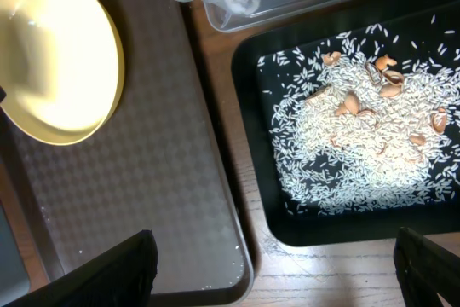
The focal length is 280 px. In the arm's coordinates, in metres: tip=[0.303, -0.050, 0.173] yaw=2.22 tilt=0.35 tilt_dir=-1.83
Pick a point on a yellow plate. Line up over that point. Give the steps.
Yellow plate: pixel (61, 50)
Going straight down, the gripper lands at: (312, 160)
Gap right in the picture ≈ -0.286 m
Gap up in the picture ≈ 0.116 m
Picture right, in the arm's axes = (cos(yaw), sin(yaw)) = (cos(2.22), sin(2.22)) = (-0.605, 0.797)
Picture up, in the arm's axes = (-sin(yaw), cos(yaw)) = (-0.797, -0.605)
Move = gap right × picture right + gap up × picture up = -0.286 × (-0.605, 0.797) + 0.116 × (-0.797, -0.605) = (0.081, -0.298) m
Goal = tip + move = (0.303, -0.050) + (0.081, -0.298) = (0.384, -0.348) m
Length of the move = √(0.081² + (-0.298)²) = 0.309 m
Lined up before the move (within 0.02 m)? 0.309 ≥ 0.02, so no
